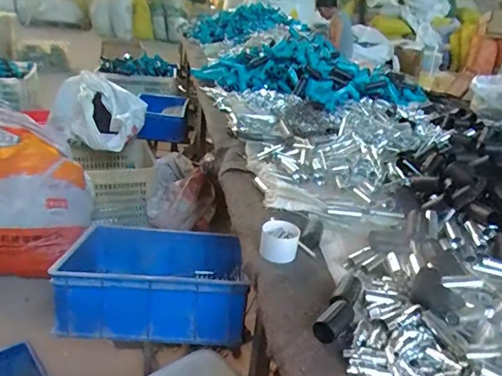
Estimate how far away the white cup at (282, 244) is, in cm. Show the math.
Edges: (279, 220), (279, 263)
Actual size ≈ 7.8 cm
Size in pixels = 263 - 220 = 43 px
Focal length ≈ 440 px
Distance from the camera = focal length · actual size / size in pixels = 440 · 7.8 / 43 = 79.8 cm
